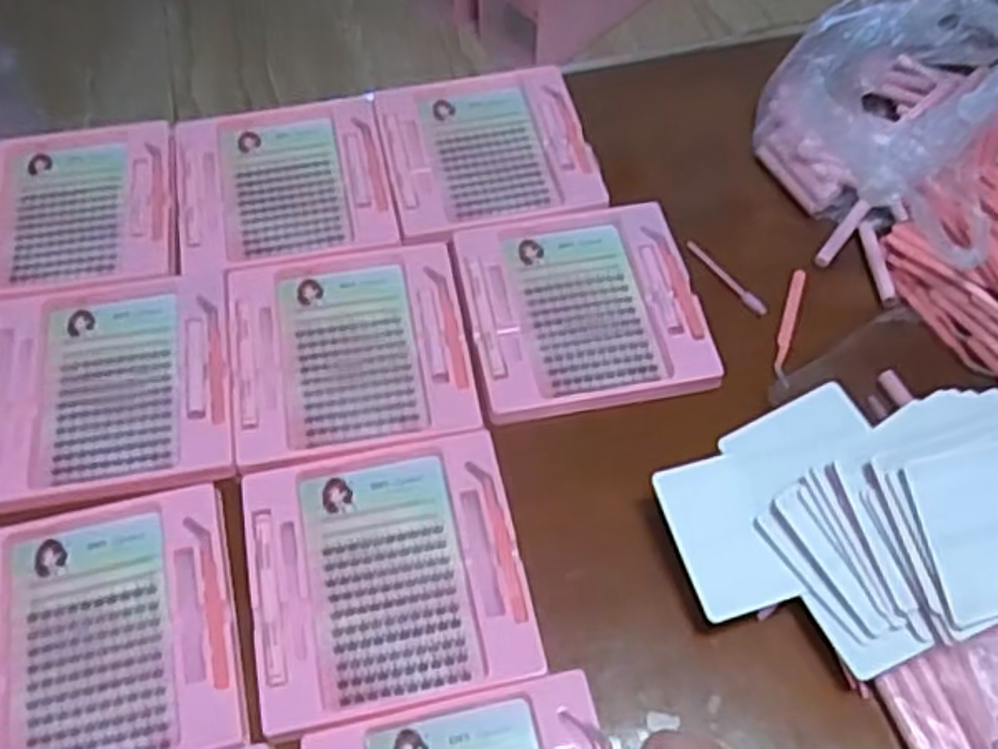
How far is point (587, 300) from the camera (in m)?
0.810
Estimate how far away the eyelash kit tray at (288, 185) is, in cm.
89.8
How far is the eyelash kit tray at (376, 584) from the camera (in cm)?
69.0
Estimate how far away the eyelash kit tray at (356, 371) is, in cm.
79.2
